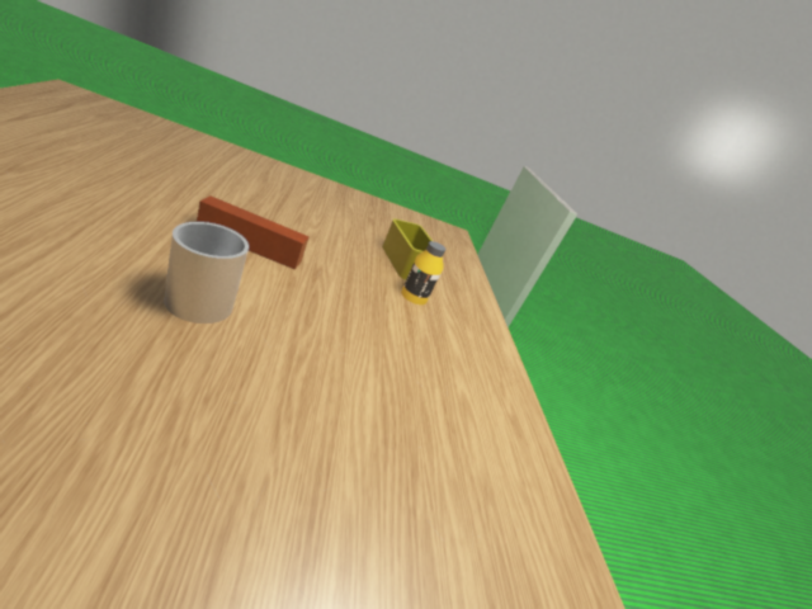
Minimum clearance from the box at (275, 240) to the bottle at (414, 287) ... 17.8 centimeters
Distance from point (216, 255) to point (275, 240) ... 14.0 centimeters
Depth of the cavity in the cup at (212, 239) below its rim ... 8.5 centimeters
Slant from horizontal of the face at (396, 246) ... 90°
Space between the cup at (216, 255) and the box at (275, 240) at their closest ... 13.0 centimeters
